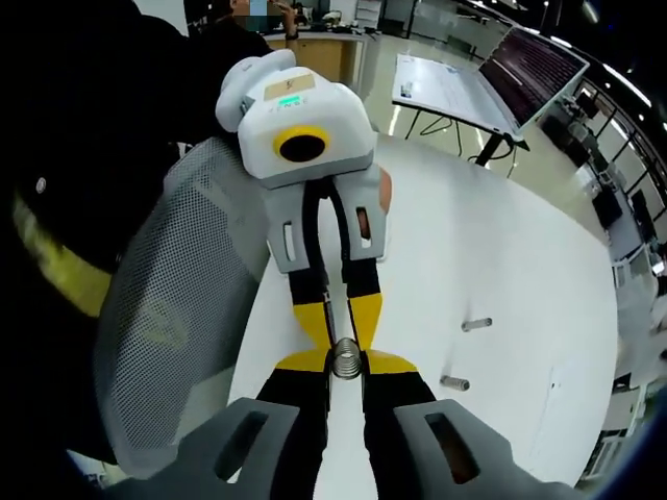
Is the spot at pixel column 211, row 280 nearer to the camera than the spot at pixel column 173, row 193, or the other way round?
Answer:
The spot at pixel column 173, row 193, by the look of it.
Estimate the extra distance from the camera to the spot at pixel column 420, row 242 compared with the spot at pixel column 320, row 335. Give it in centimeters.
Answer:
Looks like 19.4 cm.
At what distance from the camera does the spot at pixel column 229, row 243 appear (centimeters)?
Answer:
Depth: 25.8 cm.
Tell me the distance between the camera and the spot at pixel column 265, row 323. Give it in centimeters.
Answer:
Its depth is about 27.1 cm.
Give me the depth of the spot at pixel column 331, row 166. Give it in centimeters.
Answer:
It's roughly 12.5 cm from the lens.
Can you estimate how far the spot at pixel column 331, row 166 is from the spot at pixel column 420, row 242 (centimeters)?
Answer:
It comes to 24.6 cm.
